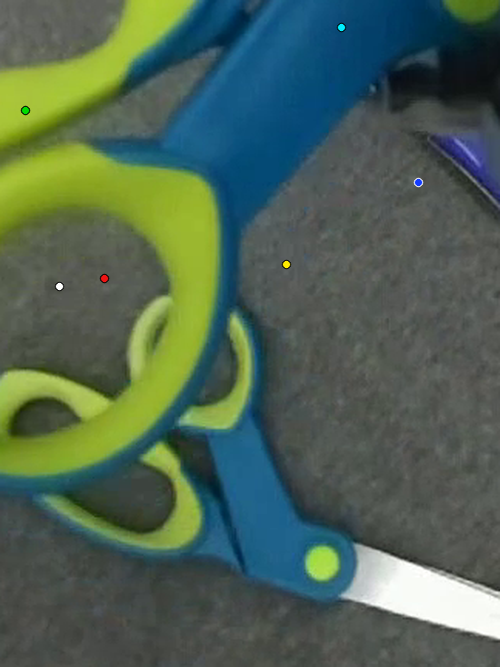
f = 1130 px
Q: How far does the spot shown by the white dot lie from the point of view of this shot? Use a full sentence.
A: Judging by eye, the spot shown by the white dot is 37.7 centimeters from the camera.
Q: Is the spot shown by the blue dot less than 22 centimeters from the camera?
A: no
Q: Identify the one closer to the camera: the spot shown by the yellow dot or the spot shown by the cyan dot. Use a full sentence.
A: Depth-wise, of the spot shown by the yellow dot and the spot shown by the cyan dot, the nearer is the spot shown by the cyan dot.
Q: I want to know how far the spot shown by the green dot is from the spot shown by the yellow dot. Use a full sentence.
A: The spot shown by the green dot and the spot shown by the yellow dot are 22.8 centimeters apart.
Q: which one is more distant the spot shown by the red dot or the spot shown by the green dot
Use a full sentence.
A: Of the pair the spot shown by the red dot and the spot shown by the green dot, the one farther out is the spot shown by the red dot.
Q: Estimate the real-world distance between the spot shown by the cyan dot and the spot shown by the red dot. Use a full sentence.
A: In the real scene, the spot shown by the cyan dot and the spot shown by the red dot are separated by 23.3 centimeters, point to point.
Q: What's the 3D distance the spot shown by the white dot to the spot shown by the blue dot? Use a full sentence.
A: distance from the spot shown by the white dot to the spot shown by the blue dot is roughly 12.3 centimeters
